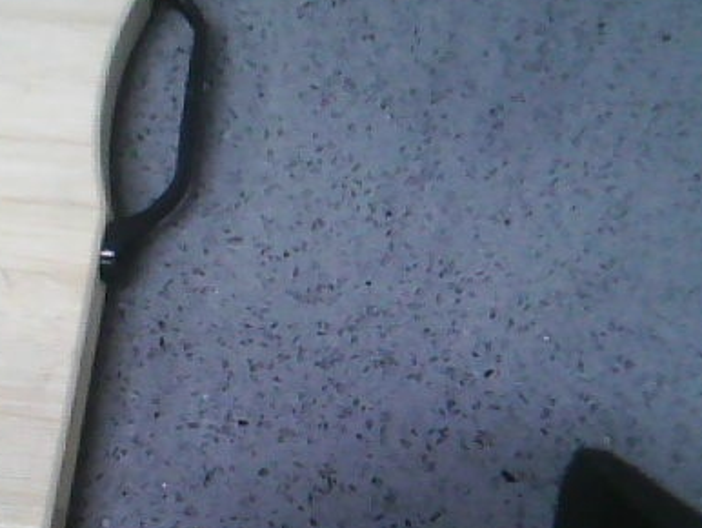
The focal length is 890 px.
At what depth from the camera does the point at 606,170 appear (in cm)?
27.7

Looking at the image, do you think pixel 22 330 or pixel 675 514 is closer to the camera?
pixel 675 514

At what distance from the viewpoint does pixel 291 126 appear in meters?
0.28

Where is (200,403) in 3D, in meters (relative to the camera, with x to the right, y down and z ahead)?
(-0.041, 0.038, 0.241)

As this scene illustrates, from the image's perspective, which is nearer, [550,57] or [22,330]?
[22,330]

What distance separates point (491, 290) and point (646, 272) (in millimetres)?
45

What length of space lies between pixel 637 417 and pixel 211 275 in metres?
0.12

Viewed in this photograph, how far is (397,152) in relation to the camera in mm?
274

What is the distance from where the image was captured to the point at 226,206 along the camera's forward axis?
0.866 ft

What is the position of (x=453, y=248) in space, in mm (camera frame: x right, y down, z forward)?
(30, -4, 264)

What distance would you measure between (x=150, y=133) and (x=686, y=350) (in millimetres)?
168

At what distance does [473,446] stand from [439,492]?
16mm

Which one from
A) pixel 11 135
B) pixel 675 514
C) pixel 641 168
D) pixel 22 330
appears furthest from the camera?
pixel 641 168

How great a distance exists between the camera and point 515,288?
0.854 ft

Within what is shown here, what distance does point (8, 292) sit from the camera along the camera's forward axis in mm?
232

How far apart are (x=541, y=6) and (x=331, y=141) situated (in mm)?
84

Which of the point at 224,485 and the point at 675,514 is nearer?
the point at 675,514

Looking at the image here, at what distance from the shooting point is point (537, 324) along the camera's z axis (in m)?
0.26

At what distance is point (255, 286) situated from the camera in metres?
0.26

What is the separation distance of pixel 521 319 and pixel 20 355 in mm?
137

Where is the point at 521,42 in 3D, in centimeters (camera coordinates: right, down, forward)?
(5.4, -7.0, 29.2)

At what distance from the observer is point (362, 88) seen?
0.925 ft

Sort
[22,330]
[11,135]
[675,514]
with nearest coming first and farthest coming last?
[675,514], [22,330], [11,135]
